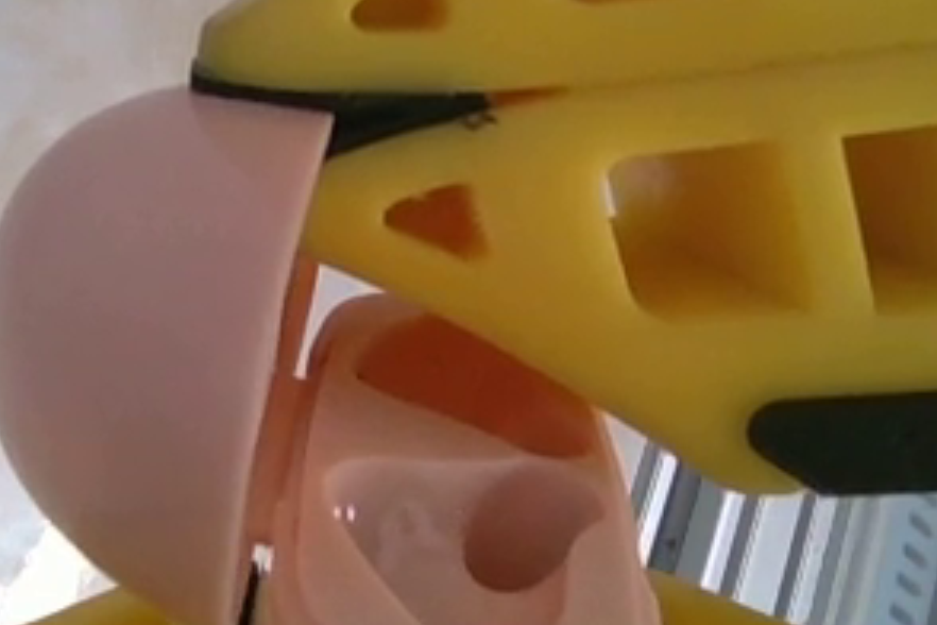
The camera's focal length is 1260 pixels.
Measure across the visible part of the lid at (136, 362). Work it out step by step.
Physical size ≈ 2.8 cm
Opposite edges: (108, 572), (173, 92)
Size in the image = √((173 − 108)² + (572 − 92)²) = 484 px
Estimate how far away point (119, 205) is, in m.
0.067
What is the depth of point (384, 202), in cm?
7.4
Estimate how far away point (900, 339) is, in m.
0.069
